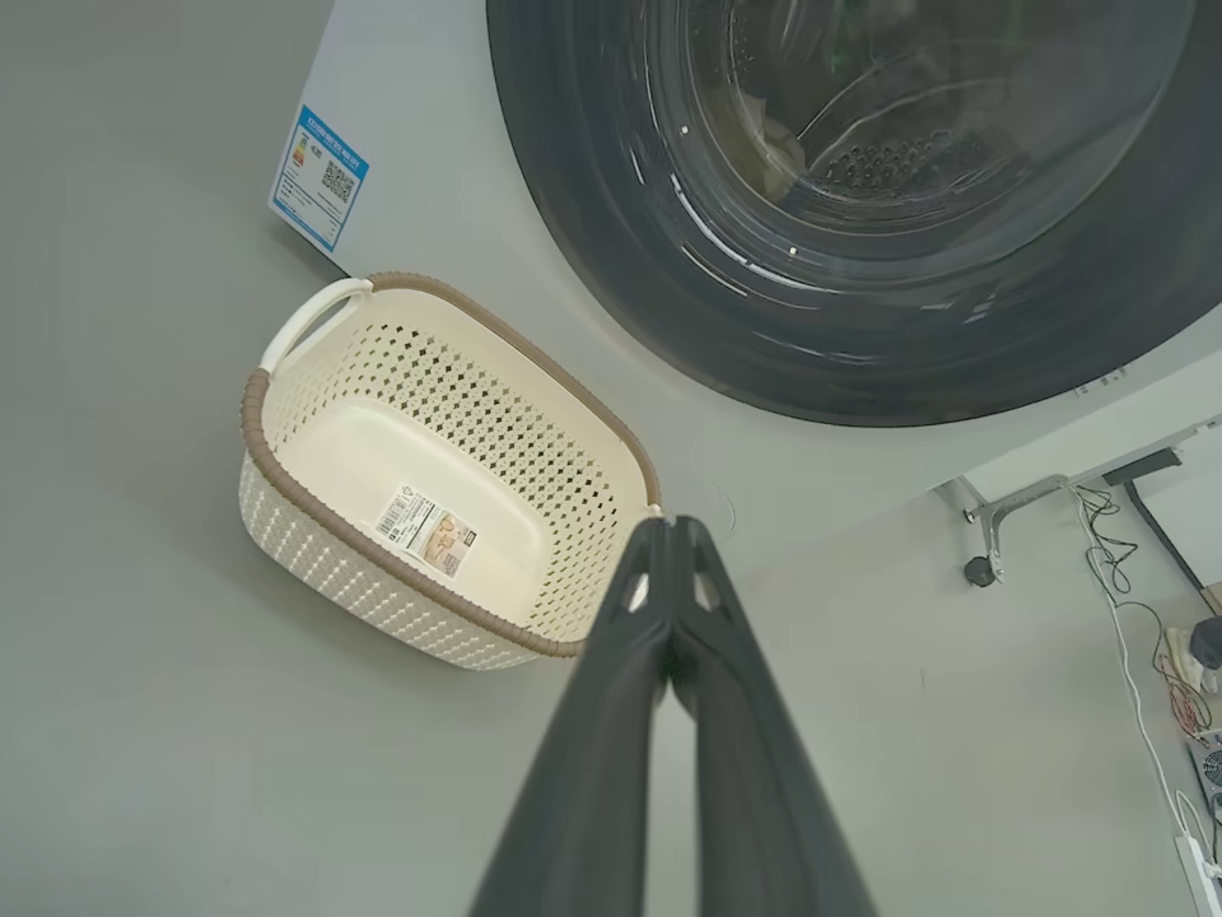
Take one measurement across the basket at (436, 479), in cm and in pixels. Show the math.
Physical size ≈ 23.8 cm
Endpoints: (347, 610), (529, 343)
Size in pixels = √((529 - 347)² + (610 - 343)²) = 323 px
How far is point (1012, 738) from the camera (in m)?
1.033
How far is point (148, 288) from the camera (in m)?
0.464
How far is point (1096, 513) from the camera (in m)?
2.277
